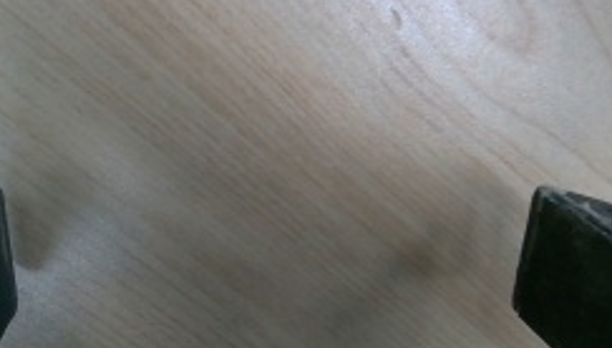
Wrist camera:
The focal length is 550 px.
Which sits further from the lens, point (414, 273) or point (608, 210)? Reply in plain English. Point (414, 273) is the farther one.
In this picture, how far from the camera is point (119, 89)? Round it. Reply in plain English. Close to 9cm.
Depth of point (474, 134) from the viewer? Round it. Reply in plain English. It's about 10cm away.
